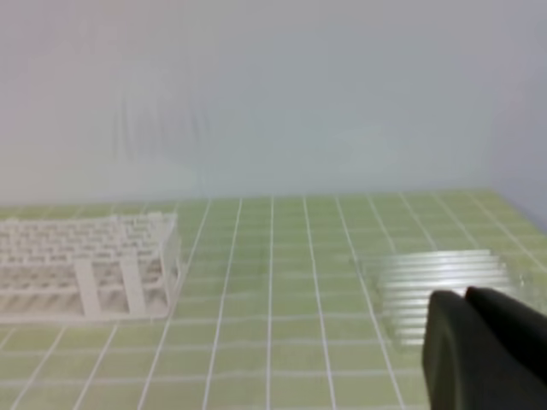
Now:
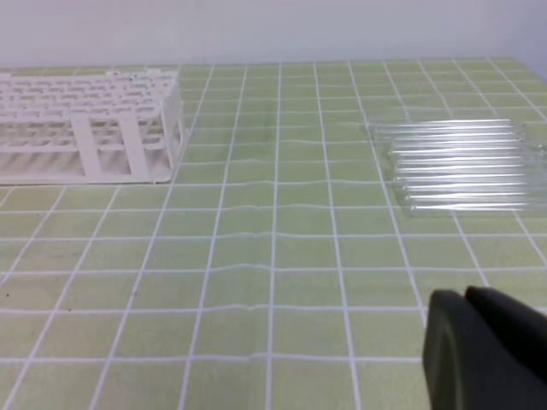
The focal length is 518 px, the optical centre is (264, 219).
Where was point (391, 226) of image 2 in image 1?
[383, 362]
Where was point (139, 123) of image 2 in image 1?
[139, 263]
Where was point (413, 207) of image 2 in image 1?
[403, 342]
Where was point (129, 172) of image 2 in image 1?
[127, 311]
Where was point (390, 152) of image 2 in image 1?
[378, 285]
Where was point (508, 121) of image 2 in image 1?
[489, 252]
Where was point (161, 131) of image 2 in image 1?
[159, 271]
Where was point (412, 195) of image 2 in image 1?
[402, 329]
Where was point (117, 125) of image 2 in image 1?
[118, 266]
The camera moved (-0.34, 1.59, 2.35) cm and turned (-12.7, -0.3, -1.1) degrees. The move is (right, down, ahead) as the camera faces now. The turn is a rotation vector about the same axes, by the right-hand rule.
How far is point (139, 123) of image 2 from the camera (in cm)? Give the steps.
In image 1: (139, 263)
Lens distortion: small
Corrected for the turn = (139, 263) rotated by (12.7, 0.3, 1.1) degrees = (141, 145)
Disparity in y = 145 − 123 = 22 px
Pixels from centre = 145 − 219 = -74 px
Depth = (focal length × move down − pixels from centre × move ahead) / disparity = (518 × 1.59 − (-74) × 2.35) / 22 = (823.62 − (-173.9)) / 22 = 997.52 / 22 = 45.3 cm
